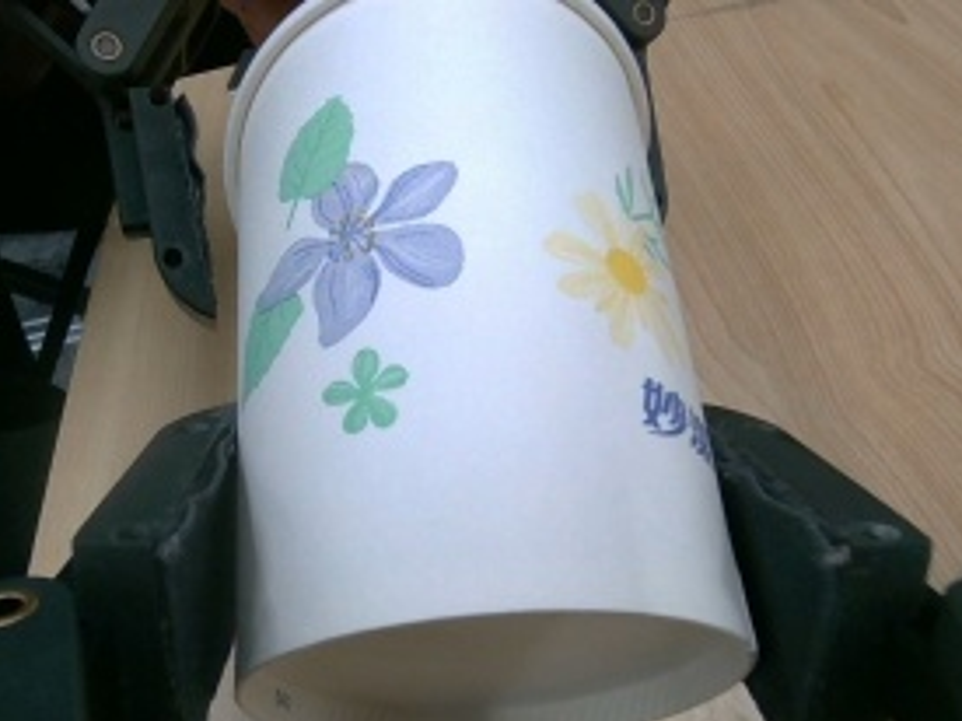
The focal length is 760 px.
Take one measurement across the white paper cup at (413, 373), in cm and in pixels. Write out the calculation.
True span ≈ 5.1 cm
Edge pixels: (243, 377), (691, 368)
Span in the image = sqrt((691 - 243)^2 + (377 - 368)^2) = 448 px
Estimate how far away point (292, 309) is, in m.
0.09
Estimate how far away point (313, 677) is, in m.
0.08
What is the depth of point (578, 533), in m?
0.07
